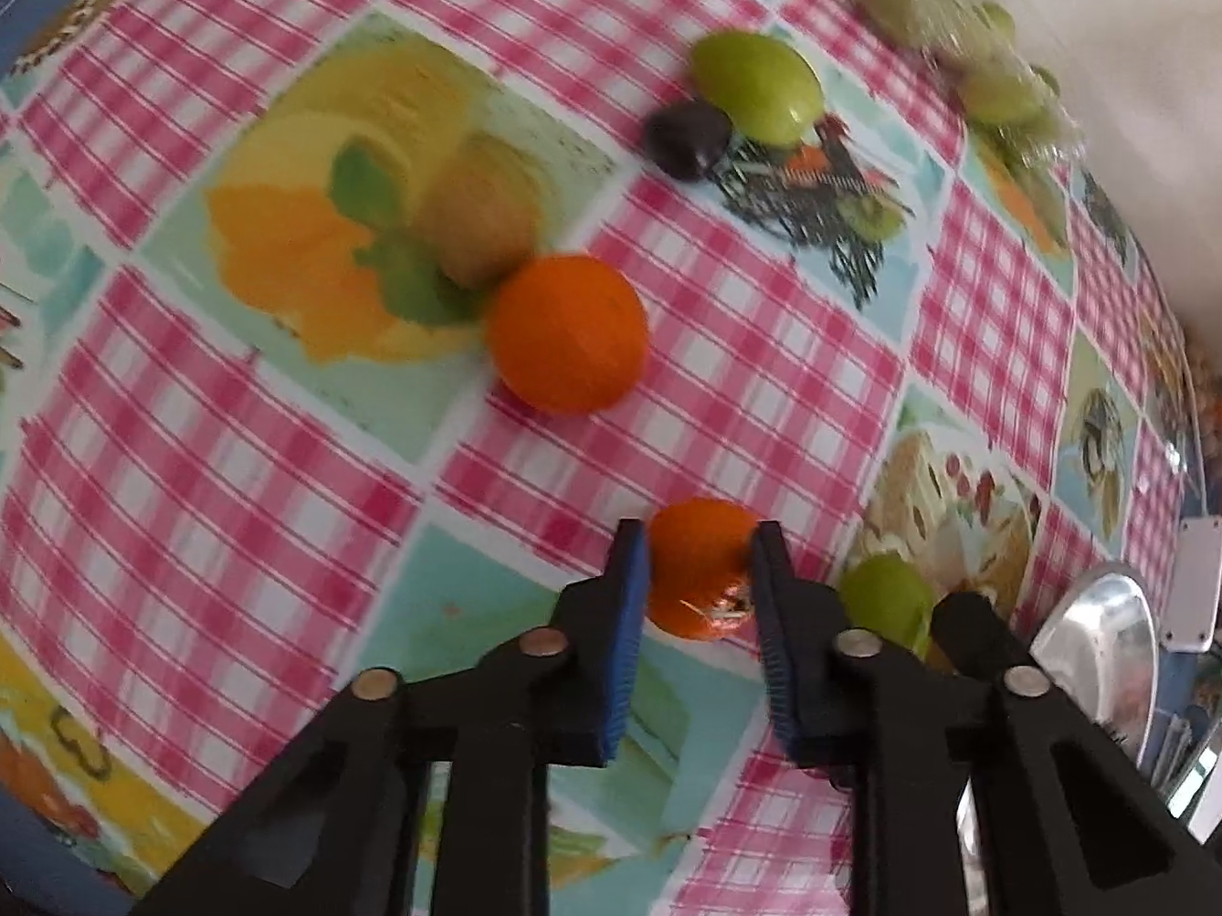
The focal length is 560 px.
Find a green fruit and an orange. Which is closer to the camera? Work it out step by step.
Green fruit: pixel (752, 77), depth ≈ 17.2 cm
Orange: pixel (569, 324), depth ≈ 12.5 cm
Compare the depths: 12.5 < 17.2
Answer: orange
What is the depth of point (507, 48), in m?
0.165
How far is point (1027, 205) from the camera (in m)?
0.292
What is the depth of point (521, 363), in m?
0.125
